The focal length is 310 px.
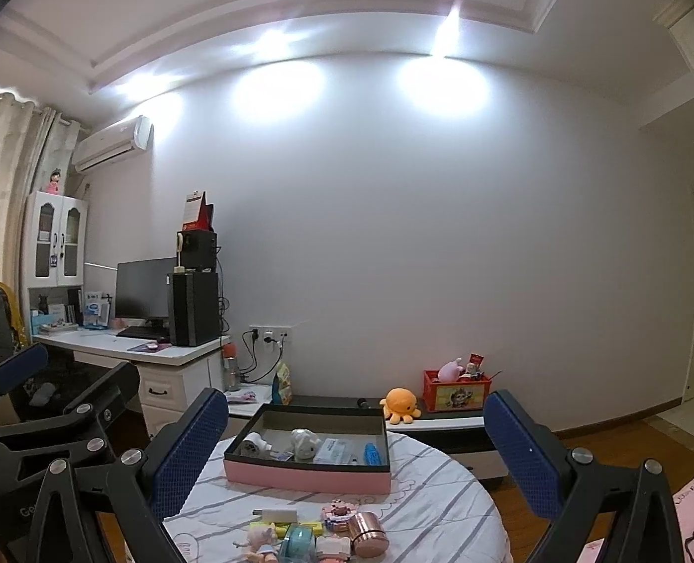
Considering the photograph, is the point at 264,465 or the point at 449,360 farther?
the point at 449,360

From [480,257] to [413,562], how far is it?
154.8 centimetres

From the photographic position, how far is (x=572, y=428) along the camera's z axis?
4.885 ft

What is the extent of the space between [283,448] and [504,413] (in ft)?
1.847

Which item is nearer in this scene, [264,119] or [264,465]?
[264,465]

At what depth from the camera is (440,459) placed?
486mm

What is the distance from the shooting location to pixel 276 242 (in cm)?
164.4

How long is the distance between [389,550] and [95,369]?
8.625 feet

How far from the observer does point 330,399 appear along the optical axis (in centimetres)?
154.8

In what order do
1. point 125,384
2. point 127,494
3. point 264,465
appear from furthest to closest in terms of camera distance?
1. point 264,465
2. point 125,384
3. point 127,494

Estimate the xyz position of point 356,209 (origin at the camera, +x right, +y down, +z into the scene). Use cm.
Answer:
(4.9, -38.4, 161.6)

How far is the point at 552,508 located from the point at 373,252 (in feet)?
5.158

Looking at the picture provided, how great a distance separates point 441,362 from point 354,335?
49.4 centimetres

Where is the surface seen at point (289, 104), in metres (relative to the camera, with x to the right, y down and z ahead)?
(-0.359, -1.110, 1.659)

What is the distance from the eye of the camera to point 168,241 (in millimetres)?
1705

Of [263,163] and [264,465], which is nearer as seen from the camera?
[264,465]

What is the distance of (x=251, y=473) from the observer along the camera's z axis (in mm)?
410

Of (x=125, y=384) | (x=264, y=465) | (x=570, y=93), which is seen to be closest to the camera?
(x=125, y=384)

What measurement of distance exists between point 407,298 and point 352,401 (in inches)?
24.06

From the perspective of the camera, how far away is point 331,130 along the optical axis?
163.5 centimetres

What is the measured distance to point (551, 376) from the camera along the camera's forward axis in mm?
1518

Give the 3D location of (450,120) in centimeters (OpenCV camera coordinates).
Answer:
(61.0, -97.3, 158.4)

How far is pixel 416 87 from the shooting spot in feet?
5.255
